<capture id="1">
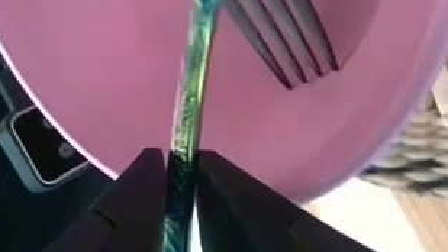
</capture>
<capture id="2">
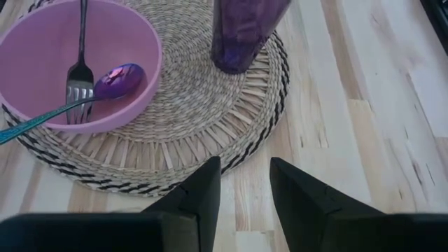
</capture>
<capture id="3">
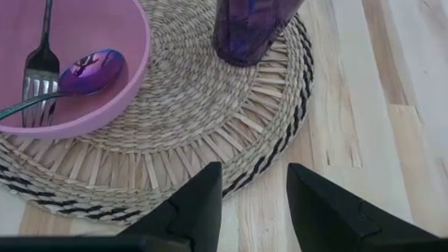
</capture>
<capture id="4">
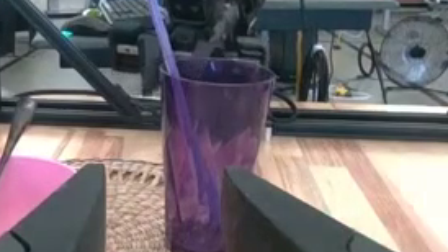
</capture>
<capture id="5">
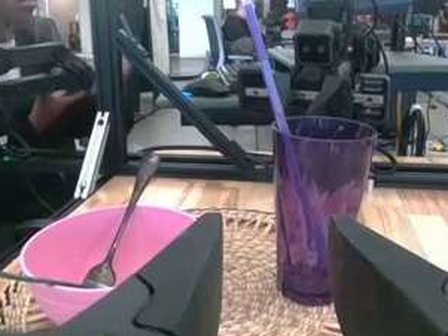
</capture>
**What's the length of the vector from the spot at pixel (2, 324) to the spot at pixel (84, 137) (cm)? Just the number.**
52.6

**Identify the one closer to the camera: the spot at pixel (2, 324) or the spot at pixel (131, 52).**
spot at pixel (2, 324)

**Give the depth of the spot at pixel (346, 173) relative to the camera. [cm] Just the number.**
38.9

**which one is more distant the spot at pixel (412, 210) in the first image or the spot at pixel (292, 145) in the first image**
spot at pixel (412, 210) in the first image

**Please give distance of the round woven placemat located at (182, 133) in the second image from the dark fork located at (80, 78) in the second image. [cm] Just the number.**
12.7

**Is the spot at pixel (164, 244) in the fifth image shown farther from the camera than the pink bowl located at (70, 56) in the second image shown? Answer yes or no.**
Yes.

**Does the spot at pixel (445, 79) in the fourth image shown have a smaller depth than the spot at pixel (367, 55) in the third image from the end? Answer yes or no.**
No.

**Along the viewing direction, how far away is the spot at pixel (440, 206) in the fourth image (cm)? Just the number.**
60.4

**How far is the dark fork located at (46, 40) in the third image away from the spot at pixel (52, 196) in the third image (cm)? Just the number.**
13.2

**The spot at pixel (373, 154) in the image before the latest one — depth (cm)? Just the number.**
74.1

